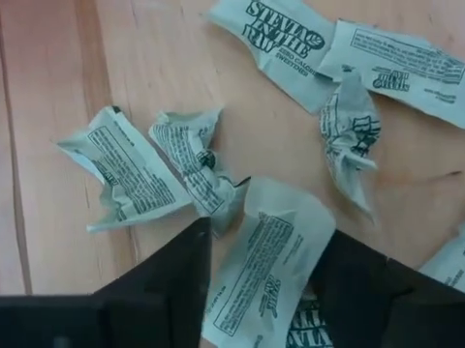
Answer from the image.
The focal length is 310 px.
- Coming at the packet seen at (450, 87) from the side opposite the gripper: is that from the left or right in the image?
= right
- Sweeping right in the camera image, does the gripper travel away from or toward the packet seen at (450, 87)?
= toward
